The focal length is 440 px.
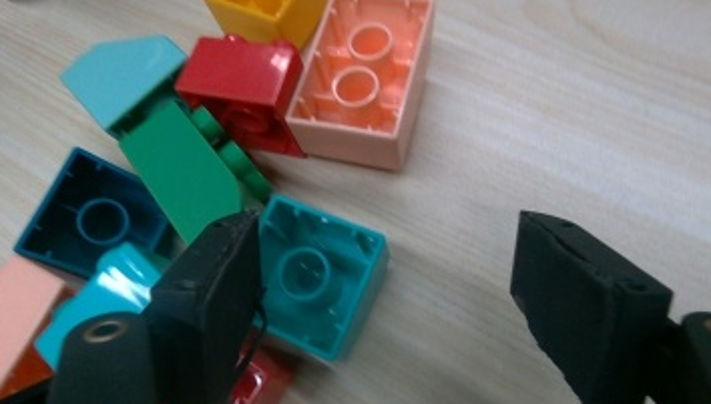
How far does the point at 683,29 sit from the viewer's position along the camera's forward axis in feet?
0.457

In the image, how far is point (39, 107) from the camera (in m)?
0.171

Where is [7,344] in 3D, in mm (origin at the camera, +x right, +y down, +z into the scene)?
(-84, 34, 103)

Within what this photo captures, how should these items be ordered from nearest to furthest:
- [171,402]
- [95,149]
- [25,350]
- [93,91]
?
[171,402] → [25,350] → [93,91] → [95,149]

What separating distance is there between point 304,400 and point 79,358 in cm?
7.4

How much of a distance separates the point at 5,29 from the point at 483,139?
21.0 centimetres

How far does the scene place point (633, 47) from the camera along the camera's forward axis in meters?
0.140

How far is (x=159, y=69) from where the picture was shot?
12.5 cm

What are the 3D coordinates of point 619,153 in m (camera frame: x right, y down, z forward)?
(0.077, -0.014, 0.128)

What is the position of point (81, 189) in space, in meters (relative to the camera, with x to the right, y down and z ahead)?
(-0.080, -0.003, 0.125)

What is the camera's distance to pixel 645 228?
11.9 cm

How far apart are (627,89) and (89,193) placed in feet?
0.543

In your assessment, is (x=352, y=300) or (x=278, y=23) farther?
(x=278, y=23)

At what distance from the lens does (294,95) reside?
4.83 inches

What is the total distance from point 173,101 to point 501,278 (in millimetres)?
108

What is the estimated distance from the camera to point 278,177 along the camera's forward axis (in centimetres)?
14.2

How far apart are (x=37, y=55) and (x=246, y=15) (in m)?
0.106

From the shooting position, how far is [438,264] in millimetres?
124

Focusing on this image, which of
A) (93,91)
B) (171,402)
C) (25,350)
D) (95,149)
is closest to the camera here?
(171,402)

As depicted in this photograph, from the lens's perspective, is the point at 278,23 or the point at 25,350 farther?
the point at 278,23

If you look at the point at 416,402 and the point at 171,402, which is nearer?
the point at 171,402

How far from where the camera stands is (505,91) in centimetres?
14.1

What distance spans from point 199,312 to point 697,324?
70 mm
